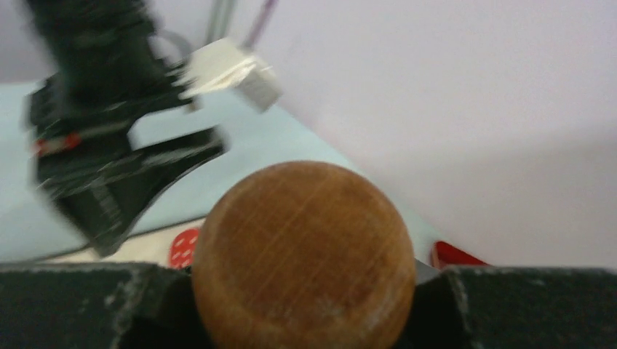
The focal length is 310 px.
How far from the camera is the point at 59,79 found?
0.187 m

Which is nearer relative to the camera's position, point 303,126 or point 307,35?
point 307,35

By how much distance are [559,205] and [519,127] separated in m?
0.129

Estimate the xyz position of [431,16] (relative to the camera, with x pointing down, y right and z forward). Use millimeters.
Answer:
(-228, 172, 443)

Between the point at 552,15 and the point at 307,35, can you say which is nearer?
the point at 552,15

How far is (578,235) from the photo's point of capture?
0.451 meters

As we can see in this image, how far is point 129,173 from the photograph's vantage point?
0.582ft

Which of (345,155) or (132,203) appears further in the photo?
(345,155)

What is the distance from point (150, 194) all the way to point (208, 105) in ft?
1.143

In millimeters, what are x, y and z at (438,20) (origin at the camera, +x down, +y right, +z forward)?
(-221, 181, 441)

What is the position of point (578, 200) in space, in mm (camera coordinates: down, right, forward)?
(34, 376, 435)

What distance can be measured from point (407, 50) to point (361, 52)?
73 millimetres

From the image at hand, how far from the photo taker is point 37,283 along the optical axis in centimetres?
3.6

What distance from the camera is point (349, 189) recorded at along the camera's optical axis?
6.6 centimetres

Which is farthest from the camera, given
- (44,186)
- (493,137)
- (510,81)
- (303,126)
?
(303,126)

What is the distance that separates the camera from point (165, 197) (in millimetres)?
355

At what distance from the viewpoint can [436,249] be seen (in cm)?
48.4

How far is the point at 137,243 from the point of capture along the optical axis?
30.3 cm

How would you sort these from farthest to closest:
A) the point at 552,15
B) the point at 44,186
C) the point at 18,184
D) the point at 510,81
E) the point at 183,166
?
1. the point at 510,81
2. the point at 552,15
3. the point at 18,184
4. the point at 183,166
5. the point at 44,186

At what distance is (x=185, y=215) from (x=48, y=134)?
0.636 ft

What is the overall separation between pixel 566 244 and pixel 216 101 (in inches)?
23.61

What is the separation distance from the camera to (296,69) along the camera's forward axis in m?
0.583

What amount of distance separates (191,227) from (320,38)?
15.08 inches
